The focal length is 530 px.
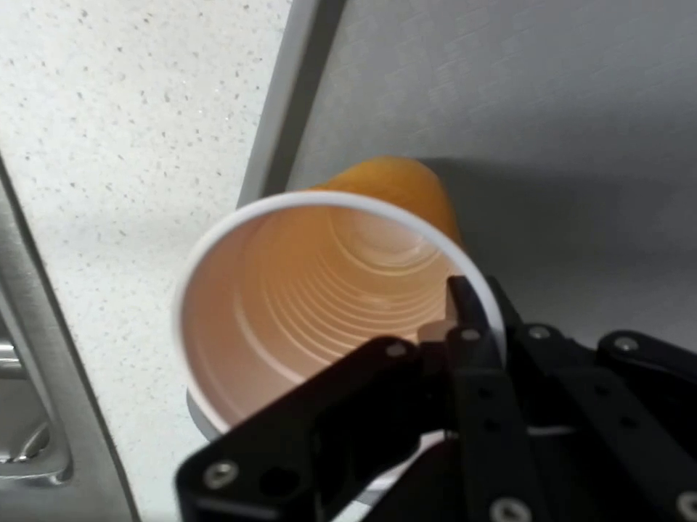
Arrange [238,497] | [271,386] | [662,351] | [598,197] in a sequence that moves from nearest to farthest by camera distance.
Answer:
1. [238,497]
2. [662,351]
3. [271,386]
4. [598,197]

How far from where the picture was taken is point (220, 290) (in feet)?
0.579

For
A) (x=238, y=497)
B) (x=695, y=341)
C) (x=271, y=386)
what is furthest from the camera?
(x=695, y=341)

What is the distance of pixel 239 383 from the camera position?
17.9 cm

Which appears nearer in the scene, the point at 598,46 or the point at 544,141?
the point at 598,46

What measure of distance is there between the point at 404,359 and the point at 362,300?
0.393 feet

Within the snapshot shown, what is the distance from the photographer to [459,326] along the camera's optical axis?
132 mm

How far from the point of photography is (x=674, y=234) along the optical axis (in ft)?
0.897

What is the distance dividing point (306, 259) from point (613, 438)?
0.161 meters

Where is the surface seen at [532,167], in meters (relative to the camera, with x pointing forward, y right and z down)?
(0.267, 0.095, -0.048)

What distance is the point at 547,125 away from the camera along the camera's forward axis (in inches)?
10.10

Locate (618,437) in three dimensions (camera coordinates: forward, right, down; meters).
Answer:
(0.082, 0.043, 0.028)

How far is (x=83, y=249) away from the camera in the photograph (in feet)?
1.097

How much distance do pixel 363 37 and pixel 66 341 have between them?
28.4 centimetres

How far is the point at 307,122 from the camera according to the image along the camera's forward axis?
0.893 ft

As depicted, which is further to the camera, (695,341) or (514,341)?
(695,341)

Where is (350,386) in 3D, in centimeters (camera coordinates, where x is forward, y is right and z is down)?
(10.8, 0.0, 2.5)

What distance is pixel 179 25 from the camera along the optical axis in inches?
10.32

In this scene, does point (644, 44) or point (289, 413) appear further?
point (644, 44)

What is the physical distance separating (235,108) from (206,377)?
0.527 ft

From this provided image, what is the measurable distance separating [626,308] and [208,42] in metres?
0.269

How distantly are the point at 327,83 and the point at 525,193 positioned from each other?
0.117 m

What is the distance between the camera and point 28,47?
0.913 feet
